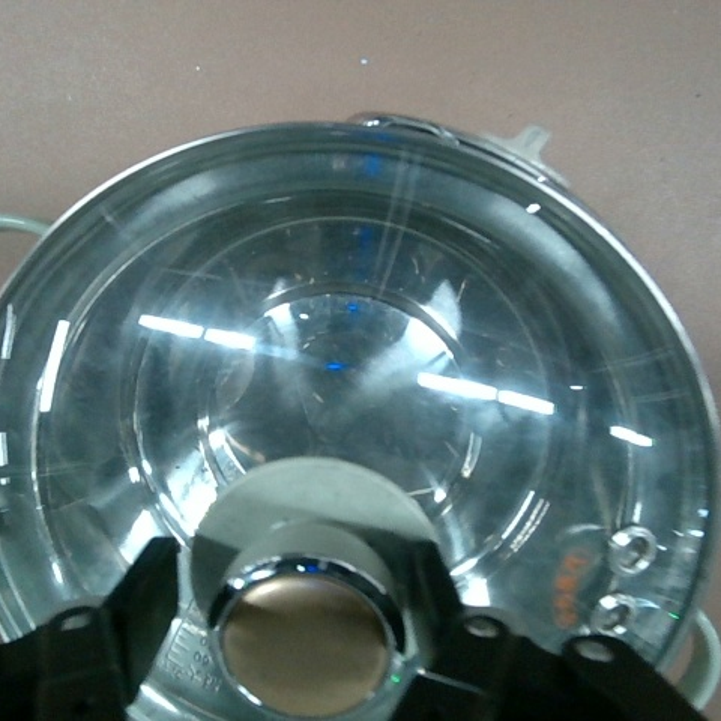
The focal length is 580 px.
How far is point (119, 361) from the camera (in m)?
0.205
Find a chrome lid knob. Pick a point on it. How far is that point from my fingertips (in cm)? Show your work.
Where the fingertips would meet: pixel (292, 587), depth ≈ 16.4 cm
Chrome lid knob: pixel (302, 639), depth ≈ 13.0 cm
Forward = object depth − fingertip depth = 13.0 − 16.4 = -3.4 cm
Right of the fingertips ≈ 0.4 cm
Down from the fingertips ≈ -0.1 cm
Straight-line distance = √(forward² + right² + down²) = √((-3.4)² + 0.4² + (-0.1)²) = 3.4 cm
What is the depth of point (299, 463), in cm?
14.6
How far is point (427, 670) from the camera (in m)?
0.094
